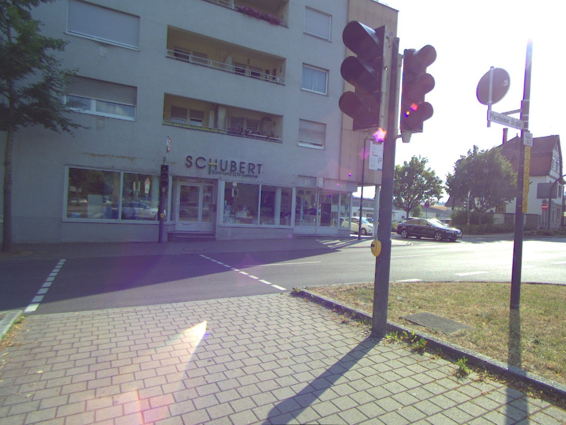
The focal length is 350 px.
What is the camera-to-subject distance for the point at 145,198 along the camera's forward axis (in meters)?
15.7

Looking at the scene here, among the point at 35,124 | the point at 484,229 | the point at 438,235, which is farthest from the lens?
the point at 484,229

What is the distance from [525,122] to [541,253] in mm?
11957

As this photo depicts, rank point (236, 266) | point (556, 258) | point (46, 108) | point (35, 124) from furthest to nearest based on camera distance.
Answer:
1. point (35, 124)
2. point (556, 258)
3. point (46, 108)
4. point (236, 266)

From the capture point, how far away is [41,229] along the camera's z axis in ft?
45.1

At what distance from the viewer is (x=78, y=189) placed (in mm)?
19095

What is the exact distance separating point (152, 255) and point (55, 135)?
21.1 feet

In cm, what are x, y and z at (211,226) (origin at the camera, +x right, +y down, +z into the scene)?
(-338, 65, 1687)

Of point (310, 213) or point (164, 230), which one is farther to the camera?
point (310, 213)

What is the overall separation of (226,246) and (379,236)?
1068 cm

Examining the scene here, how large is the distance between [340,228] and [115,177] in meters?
11.5

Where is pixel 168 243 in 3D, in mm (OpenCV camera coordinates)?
(-4542, 1176, 14325)

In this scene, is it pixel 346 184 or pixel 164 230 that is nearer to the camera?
pixel 164 230

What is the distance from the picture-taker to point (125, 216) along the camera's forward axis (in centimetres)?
1481

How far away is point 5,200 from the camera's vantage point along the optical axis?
38.1ft

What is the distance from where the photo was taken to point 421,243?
18175mm

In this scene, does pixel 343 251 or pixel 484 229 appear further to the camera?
pixel 484 229

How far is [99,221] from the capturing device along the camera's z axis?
569 inches

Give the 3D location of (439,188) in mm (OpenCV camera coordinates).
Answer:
(16769, -2459, 36090)

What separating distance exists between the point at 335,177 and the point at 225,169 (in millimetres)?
6125

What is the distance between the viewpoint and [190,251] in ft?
41.7

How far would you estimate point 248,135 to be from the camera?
16791 mm

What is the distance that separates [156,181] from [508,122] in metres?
13.8
